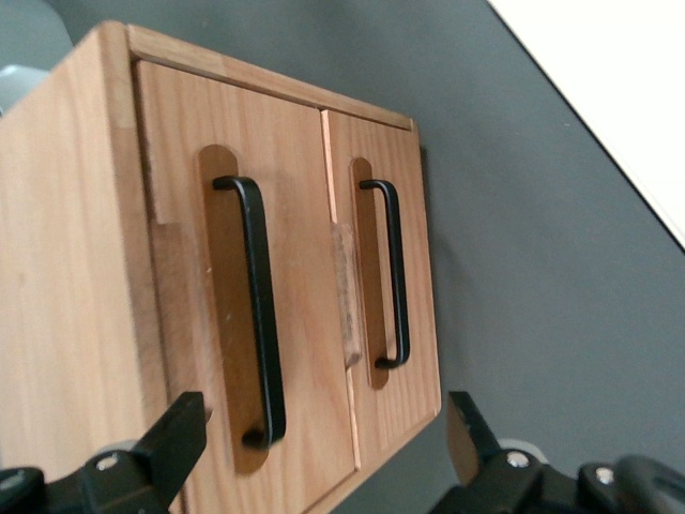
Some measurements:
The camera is 42 cm above the table.
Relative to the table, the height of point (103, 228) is 33 cm.
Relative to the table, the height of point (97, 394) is 34 cm.
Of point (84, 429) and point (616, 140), point (616, 140) is lower.
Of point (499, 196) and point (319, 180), point (319, 180) is higher.
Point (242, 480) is 28 cm above the table.
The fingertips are 31 cm off the table.
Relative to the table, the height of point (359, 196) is 13 cm.
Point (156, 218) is 31 cm above the table.
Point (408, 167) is 4 cm above the table.
